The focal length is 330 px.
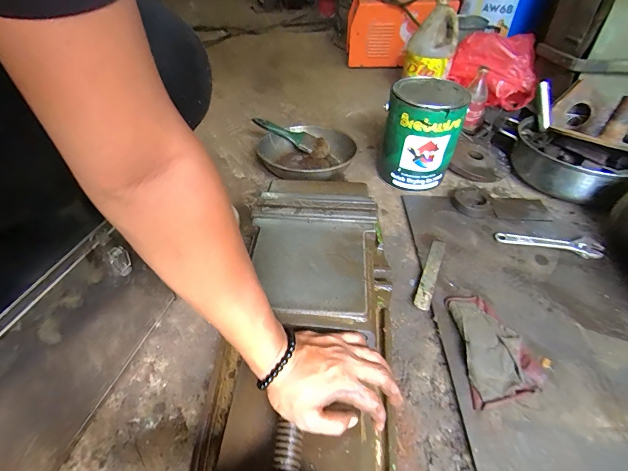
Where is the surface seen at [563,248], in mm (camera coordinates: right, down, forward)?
(496, 26, 660)

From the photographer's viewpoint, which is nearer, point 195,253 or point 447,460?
point 195,253

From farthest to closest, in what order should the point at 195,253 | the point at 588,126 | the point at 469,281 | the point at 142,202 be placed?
the point at 588,126
the point at 469,281
the point at 195,253
the point at 142,202

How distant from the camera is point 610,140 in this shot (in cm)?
74.8

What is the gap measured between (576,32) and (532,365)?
986mm

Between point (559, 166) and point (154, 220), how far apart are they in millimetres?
828

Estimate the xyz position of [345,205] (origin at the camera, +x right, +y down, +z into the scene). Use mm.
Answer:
(52, -50, 549)

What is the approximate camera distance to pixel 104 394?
458mm

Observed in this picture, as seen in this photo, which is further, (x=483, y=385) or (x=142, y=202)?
(x=483, y=385)

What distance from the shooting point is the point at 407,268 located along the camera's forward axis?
63.2cm

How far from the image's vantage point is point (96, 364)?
16.97 inches

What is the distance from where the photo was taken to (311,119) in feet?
3.618

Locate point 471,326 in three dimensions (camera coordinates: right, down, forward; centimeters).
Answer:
(24.5, 14.1, 51.6)

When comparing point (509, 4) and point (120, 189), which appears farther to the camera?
point (509, 4)

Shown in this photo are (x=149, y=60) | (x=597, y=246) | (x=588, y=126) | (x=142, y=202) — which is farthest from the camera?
(x=588, y=126)

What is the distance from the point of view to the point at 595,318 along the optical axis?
555 mm

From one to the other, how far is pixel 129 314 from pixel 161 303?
7.3 centimetres

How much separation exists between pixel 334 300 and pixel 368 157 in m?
0.582

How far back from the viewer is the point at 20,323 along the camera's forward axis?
325 mm

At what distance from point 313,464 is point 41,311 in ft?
1.057

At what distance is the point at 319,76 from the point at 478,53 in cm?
62.5

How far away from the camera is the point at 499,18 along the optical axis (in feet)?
3.874

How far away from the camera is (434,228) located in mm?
694
